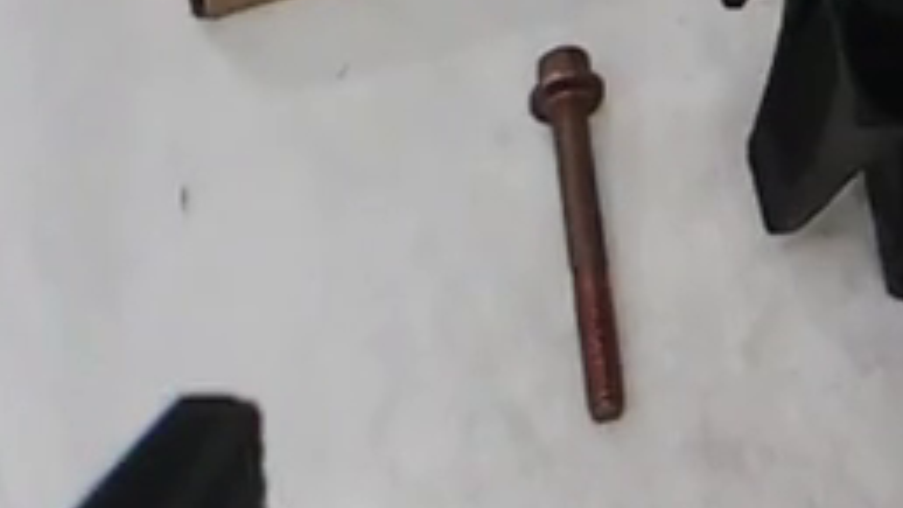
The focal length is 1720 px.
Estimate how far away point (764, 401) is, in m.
0.36
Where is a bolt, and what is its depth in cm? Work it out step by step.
Location: (572, 89)
Opposite edges: (563, 47), (587, 396)
Size in the image = √((587 − 563)² + (396 − 47)²) = 350 px
Actual size ≈ 7.6 cm
Depth = focal length × actual size / size in the image = 1720 × 7.6 / 350 = 37.3 cm
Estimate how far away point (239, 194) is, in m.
0.37
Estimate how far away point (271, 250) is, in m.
0.37
